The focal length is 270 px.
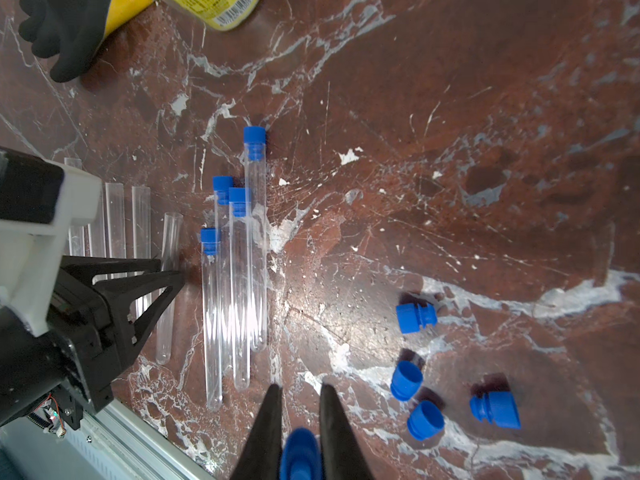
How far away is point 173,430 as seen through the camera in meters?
0.289

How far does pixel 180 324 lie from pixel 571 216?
0.299 metres

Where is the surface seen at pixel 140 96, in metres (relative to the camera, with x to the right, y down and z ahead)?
(-0.167, -0.124, 0.238)

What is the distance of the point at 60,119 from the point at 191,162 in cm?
22.0

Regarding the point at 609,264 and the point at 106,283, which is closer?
the point at 609,264

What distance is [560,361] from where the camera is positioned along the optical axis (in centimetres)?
14.7

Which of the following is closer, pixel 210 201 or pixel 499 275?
pixel 499 275

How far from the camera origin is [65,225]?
142 millimetres

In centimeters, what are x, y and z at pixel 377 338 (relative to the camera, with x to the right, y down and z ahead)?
(3.7, 6.1, 18.2)

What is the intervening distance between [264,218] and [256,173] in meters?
0.031

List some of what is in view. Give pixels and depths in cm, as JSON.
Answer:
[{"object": "blue stopper", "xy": [299, 453], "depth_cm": 7.6}]

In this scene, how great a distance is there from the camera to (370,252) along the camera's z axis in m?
0.176

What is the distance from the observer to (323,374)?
7.94 inches

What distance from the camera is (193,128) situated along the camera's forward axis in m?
0.219

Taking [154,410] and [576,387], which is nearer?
[576,387]

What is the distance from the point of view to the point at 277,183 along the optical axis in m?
0.195

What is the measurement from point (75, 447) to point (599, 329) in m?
0.638

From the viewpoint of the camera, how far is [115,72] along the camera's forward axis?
24.7 cm
